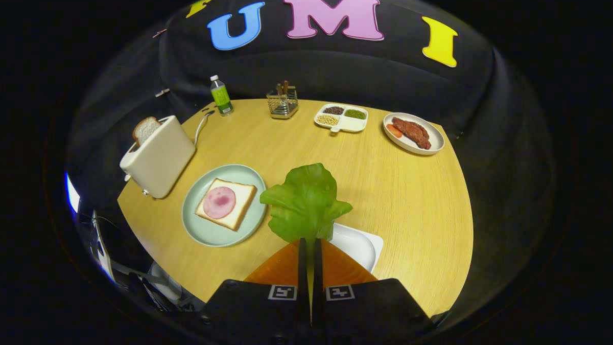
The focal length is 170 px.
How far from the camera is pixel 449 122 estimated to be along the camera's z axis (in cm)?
52.9

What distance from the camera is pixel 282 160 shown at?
1.350ft

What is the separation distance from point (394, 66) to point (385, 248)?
0.656 m

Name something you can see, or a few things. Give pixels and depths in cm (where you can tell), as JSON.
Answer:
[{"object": "pale green plate", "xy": [207, 231], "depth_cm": 27.3}, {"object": "oval plate", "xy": [414, 134], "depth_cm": 39.7}, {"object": "white tray", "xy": [362, 246], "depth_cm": 23.6}, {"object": "cream toaster", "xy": [158, 157]}, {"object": "worktop", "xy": [391, 190], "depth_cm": 31.2}, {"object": "small bottle", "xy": [220, 95], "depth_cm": 55.0}]

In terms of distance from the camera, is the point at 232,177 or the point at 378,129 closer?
the point at 232,177

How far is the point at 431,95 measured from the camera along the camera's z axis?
0.463m

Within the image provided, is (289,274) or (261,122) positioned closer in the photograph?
(289,274)

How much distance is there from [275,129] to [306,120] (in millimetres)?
103

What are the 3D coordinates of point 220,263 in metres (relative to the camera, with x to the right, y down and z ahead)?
(-0.165, 0.193, 0.239)

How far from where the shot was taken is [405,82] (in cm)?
46.4

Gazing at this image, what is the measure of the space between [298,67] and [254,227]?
66.1cm

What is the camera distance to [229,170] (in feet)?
1.173

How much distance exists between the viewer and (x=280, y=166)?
1.306ft

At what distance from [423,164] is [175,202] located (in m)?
0.651

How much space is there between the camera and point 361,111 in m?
0.507

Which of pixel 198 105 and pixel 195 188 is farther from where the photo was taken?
pixel 198 105

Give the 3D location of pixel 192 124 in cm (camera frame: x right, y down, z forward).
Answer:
(-55.5, -26.7, 64.9)

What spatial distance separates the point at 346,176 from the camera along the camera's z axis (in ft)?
1.157
